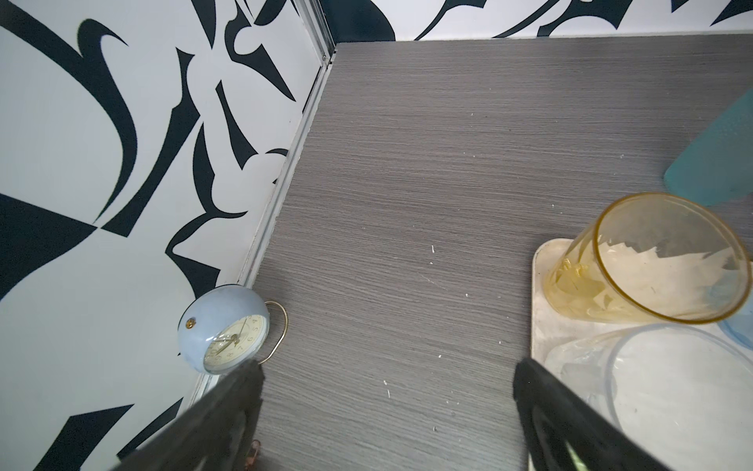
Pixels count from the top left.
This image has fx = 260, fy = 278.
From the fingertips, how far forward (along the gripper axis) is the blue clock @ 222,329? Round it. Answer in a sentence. The blue clock @ 222,329 lies ahead of the gripper tips, along the gripper axis, by 13 cm.
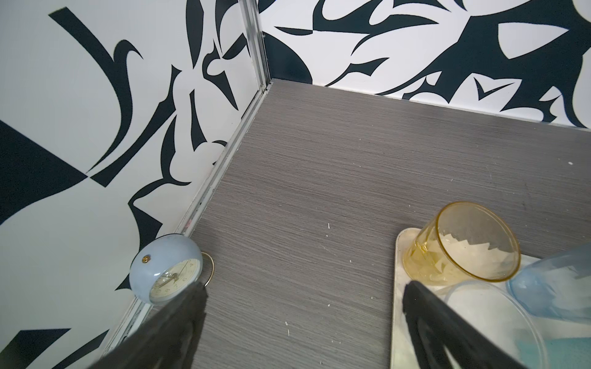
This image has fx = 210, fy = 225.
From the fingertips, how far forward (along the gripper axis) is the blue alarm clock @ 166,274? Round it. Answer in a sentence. The blue alarm clock @ 166,274 lies ahead of the gripper tips, along the gripper axis, by 13 cm.
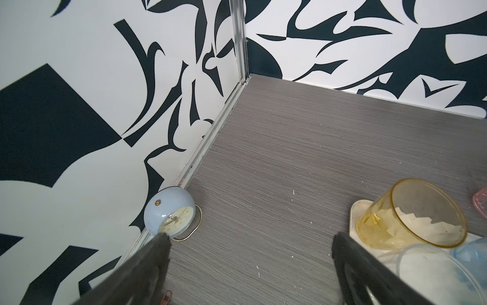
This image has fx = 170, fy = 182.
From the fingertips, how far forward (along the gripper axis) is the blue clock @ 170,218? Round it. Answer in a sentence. The blue clock @ 170,218 lies ahead of the gripper tips, along the gripper axis, by 15 cm.
